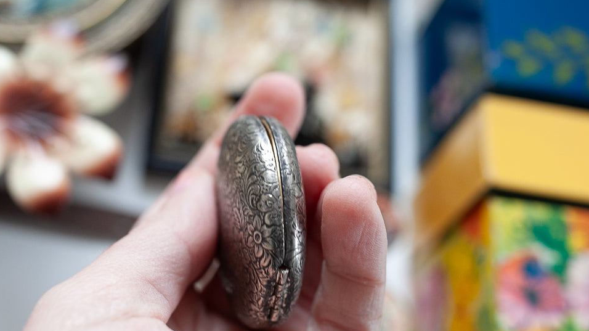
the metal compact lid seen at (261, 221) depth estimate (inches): 6.7
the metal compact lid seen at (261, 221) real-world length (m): 0.048
